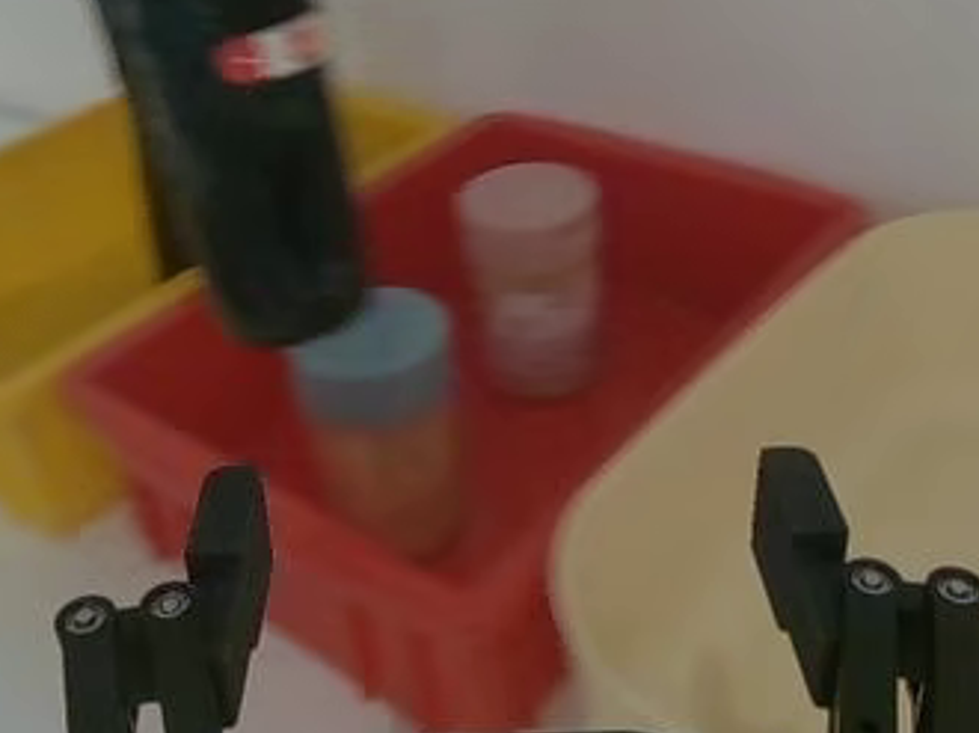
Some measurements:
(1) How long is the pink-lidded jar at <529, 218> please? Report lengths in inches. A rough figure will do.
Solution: 3 inches
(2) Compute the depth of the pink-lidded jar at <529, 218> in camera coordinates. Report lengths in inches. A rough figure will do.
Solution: 16 inches
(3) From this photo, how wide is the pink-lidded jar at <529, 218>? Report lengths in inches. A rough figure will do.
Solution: 2 inches
